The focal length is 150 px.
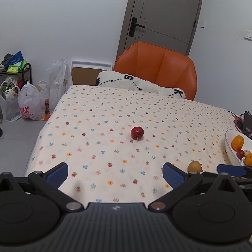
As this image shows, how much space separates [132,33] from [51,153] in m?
1.58

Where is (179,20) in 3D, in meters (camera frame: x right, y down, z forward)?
(0.664, -1.265, 1.291)

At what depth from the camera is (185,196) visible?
2.70 inches

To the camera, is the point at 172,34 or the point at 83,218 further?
the point at 172,34

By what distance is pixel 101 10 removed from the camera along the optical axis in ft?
3.75

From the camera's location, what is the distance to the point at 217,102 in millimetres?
1180

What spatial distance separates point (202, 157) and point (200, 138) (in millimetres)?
68

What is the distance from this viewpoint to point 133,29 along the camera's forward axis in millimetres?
1328

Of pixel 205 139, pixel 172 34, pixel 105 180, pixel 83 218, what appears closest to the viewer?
pixel 83 218

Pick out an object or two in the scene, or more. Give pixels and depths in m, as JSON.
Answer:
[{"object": "cushion", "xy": [137, 83], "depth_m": 0.722}, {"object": "rack", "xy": [23, 77], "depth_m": 1.187}, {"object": "door", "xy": [164, 23], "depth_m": 1.315}, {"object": "chair", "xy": [156, 66], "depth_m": 0.787}]

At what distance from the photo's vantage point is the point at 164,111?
1.324 feet

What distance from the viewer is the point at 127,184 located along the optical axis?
0.20 m

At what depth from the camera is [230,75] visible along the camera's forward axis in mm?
997

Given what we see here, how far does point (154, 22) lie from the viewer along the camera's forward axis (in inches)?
51.09

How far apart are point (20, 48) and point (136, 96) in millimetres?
1658

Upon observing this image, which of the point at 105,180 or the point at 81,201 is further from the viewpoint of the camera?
the point at 105,180

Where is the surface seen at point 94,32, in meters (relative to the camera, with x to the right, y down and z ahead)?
(-0.315, -1.016, 1.295)

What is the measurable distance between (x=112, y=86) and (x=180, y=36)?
137.5 centimetres
